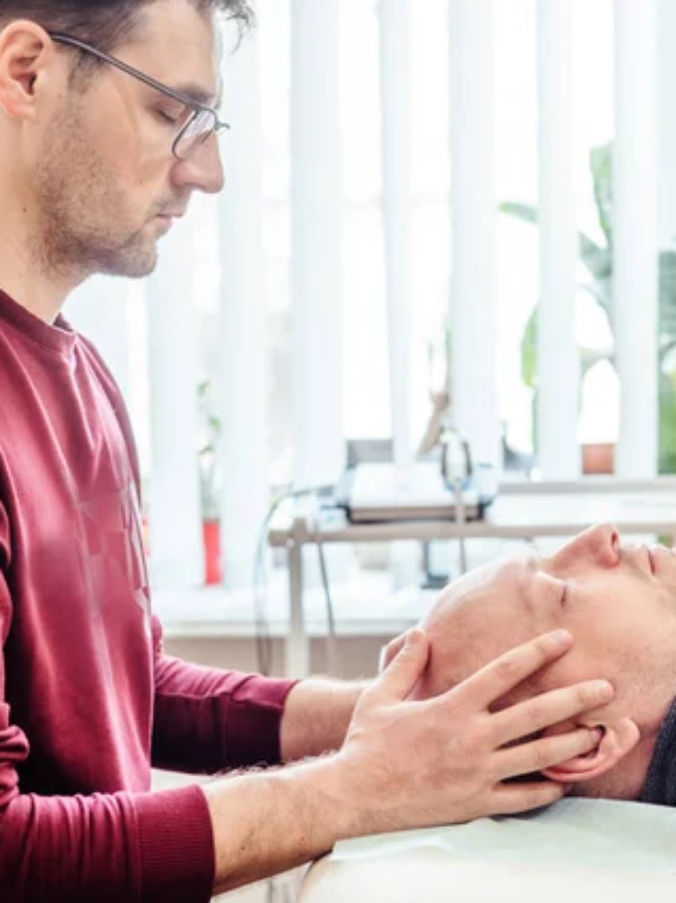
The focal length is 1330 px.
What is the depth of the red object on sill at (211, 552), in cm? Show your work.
Opposite edges: (210, 518), (213, 586)
Actual span ≈ 13.3 cm
Span in pixels = √((213 − 210)² + (586 − 518)²) = 68 px
Distance from the camera = focal length × actual span / span in pixels = 1330 × 13.3 / 68 = 260.1 cm
